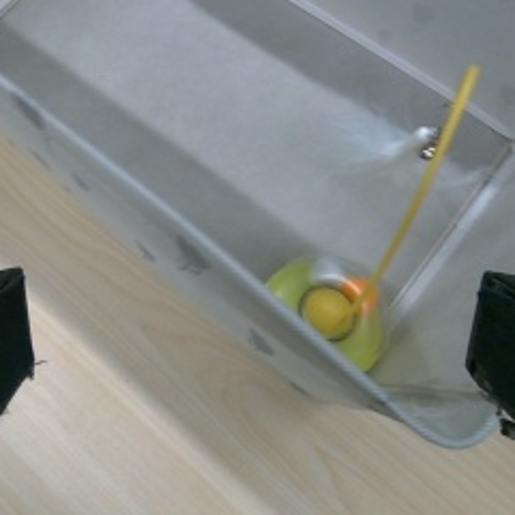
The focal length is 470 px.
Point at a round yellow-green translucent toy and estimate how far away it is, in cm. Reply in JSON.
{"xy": [314, 286], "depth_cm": 31.5}
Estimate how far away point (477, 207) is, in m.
0.369
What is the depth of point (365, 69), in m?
0.405
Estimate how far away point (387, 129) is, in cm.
39.0
